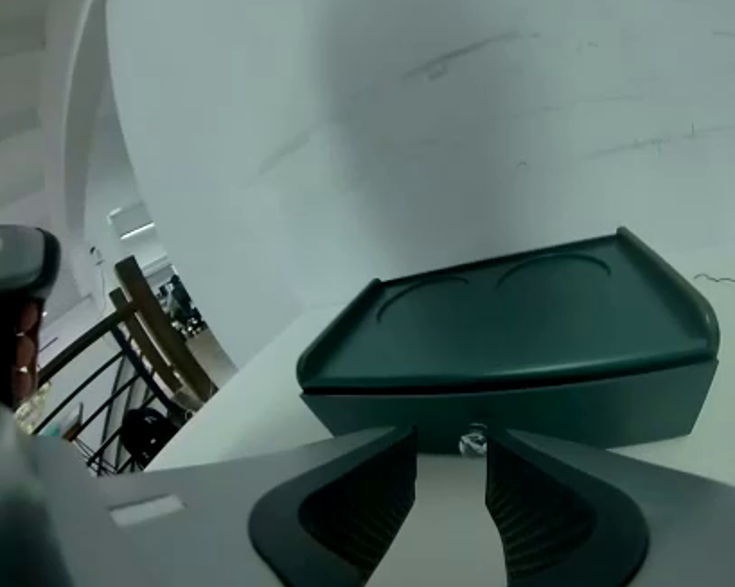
Q1. the depth at the dark green box near <511, 320>?
A1. 14.9 cm

Q2. Report the depth value at the point at <655, 420>.
A2. 7.9 cm

Q3. Quick one: depth of the point at <486, 280>?
A3. 20.0 cm

Q4. depth from camera for the point at <462, 200>
A4. 31.5 cm

Q5. Find the difference in distance from the camera, the point at <451, 354> versus the point at <495, 403>.
A5. 2.4 cm

Q6. How far does the camera sit from the point at <516, 203>?
A6. 28.0 cm

Q7. Please compute the straight-line distance between the point at <486, 280> and the dark green box near <511, 320>.
A7. 5.8 cm

Q8. What's the distance from my viewpoint to the point at <353, 331>?
A8. 22.6 cm

